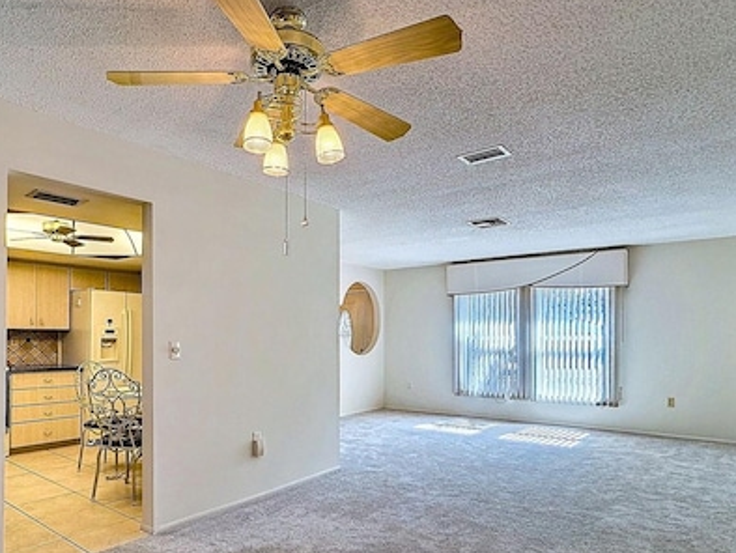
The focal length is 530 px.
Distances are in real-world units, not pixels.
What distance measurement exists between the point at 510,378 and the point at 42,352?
6.28 m

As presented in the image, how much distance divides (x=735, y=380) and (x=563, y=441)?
81.6 inches

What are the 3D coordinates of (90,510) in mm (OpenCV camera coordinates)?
(-1978, 1671, 3482)

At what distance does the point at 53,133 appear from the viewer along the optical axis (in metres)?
2.85

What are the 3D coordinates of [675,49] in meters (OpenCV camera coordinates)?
(1.22, -0.89, 2.34)

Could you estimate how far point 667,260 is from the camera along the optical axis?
6.83 m

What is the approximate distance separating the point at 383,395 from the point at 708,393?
4.51 metres

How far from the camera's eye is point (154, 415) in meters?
3.16

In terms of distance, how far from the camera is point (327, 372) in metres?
4.63

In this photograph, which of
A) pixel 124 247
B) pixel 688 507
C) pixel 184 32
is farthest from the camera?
pixel 124 247

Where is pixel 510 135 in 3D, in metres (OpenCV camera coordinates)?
(0.81, -0.79, 3.25)

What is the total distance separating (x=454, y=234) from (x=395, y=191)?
1954 millimetres

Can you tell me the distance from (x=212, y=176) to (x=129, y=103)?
105 centimetres

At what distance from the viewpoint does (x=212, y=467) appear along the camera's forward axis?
11.4ft

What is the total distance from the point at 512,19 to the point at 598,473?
4035 millimetres

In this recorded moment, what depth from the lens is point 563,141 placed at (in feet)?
11.0

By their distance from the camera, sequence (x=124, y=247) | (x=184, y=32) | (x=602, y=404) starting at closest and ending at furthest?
(x=184, y=32) < (x=124, y=247) < (x=602, y=404)

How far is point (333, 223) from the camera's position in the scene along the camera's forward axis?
4.85 meters

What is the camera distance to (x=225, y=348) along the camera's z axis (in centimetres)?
369

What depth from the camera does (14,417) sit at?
17.4 feet

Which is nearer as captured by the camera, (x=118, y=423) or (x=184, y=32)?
(x=184, y=32)

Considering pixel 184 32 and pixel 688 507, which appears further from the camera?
pixel 688 507

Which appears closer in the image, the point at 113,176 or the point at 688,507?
the point at 113,176
